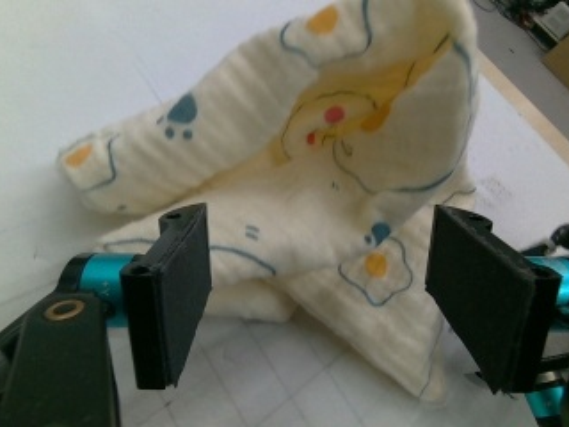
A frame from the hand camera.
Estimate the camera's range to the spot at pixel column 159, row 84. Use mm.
about 200mm
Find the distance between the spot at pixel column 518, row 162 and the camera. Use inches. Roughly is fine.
about 13in
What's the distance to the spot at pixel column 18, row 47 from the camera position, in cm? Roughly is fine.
about 18cm
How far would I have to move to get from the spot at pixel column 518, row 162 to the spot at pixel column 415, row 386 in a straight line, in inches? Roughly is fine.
about 9in
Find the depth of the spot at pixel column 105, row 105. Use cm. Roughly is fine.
about 18cm
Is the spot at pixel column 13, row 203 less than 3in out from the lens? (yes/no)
no
